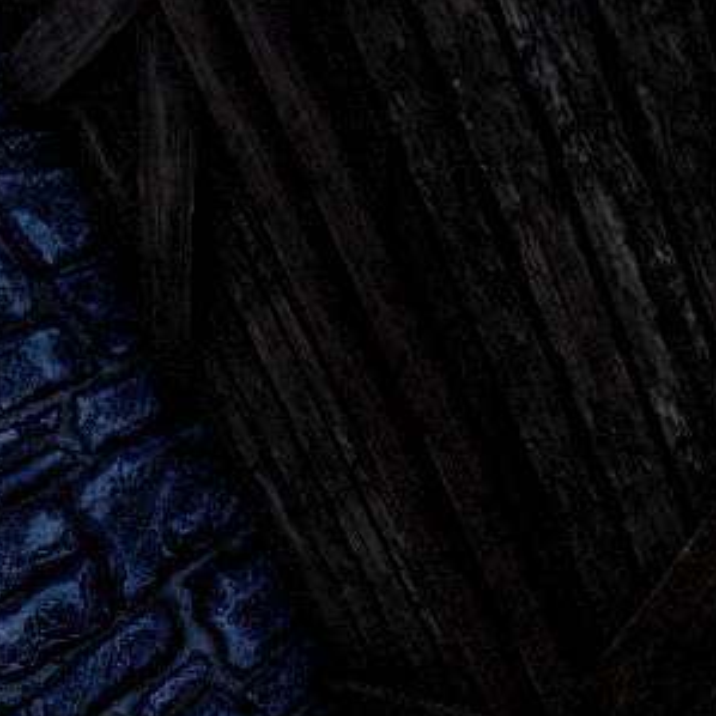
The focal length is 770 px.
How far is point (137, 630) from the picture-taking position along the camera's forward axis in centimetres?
327

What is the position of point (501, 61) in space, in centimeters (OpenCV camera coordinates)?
(34, -69, 171)

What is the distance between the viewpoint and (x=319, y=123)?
2082 mm

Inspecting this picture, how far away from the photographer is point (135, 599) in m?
3.28

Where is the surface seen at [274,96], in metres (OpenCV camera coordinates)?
(-0.21, -0.73, 2.16)

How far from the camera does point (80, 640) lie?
3141 mm

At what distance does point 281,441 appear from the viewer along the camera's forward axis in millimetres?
3134

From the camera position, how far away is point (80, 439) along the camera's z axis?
322 cm

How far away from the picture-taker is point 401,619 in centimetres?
311

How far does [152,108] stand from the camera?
2619 mm

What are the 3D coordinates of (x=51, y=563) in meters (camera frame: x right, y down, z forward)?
(-1.09, 0.75, 3.11)

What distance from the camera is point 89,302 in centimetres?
331

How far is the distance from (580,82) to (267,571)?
8.90ft

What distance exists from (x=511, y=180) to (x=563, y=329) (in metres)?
0.40

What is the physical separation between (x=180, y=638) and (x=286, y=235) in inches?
73.5
